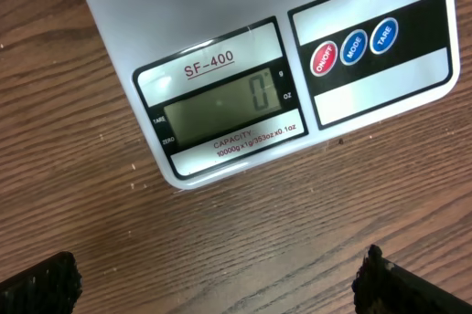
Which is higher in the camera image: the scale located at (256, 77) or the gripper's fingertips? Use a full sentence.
In the camera image, the scale located at (256, 77) appears higher than the gripper's fingertips.
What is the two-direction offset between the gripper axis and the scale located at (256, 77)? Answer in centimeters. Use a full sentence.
In the gripper frame, pointing the fingers straight at the scale located at (256, 77) calls for a shift of 1.5 centimeters right and 4.9 centimeters up.
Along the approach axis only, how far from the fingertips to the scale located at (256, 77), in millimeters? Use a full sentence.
Counting only the direction the gripper points, the scale located at (256, 77) is ahead of the jaw tips by 69 millimeters.
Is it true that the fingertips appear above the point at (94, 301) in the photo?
Yes.
